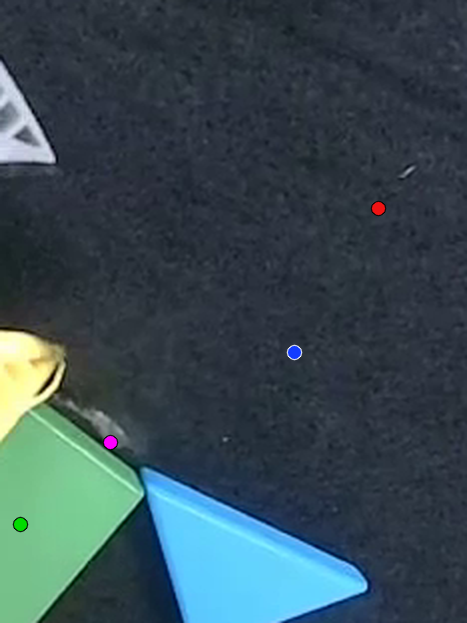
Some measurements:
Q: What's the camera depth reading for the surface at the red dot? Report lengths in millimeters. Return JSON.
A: {"answer_mm": 161}
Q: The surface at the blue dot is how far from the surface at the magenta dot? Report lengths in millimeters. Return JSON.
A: {"answer_mm": 36}
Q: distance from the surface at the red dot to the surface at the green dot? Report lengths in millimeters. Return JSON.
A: {"answer_mm": 80}
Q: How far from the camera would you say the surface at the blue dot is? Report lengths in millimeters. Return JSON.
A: {"answer_mm": 163}
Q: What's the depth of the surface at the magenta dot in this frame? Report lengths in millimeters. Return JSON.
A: {"answer_mm": 158}
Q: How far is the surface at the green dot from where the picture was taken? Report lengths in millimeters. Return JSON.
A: {"answer_mm": 150}
